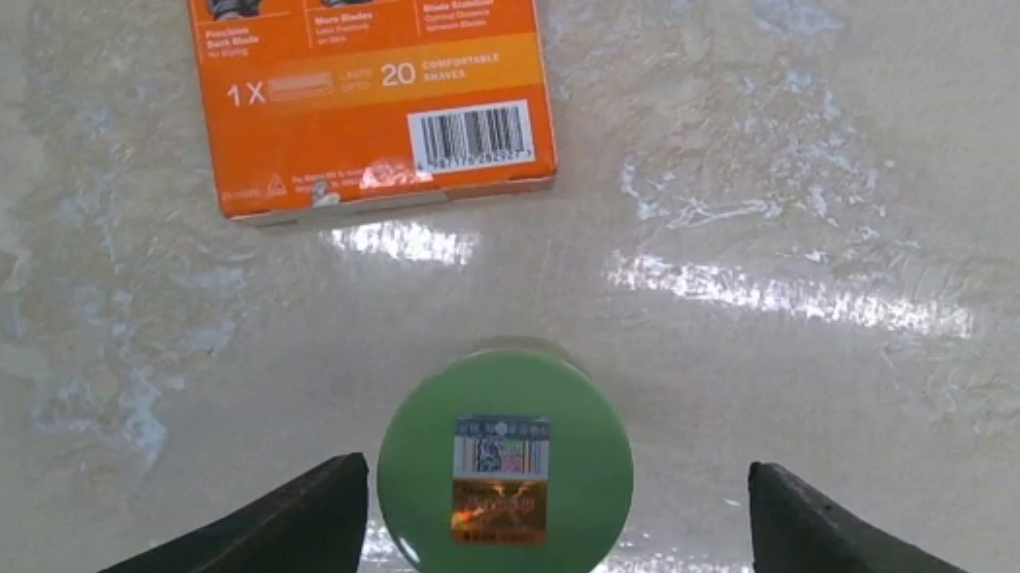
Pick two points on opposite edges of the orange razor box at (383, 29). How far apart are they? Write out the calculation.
True size ≈ 9.9 cm
Edges: (195, 52), (536, 11)
Apparent size = √((536 - 195)² + (52 - 11)²) = 343 px
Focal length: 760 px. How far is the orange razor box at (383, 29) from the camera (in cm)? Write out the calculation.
Distance = focal length × true size / apparent size = 760 × 9.9 / 343 = 21.9 cm
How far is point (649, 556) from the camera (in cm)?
25.5
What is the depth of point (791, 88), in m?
0.25
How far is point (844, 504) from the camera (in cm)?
26.0
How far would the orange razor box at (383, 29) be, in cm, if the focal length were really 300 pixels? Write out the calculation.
Distance = focal length × true size / apparent size = 300 × 9.9 / 343 = 8.7 cm
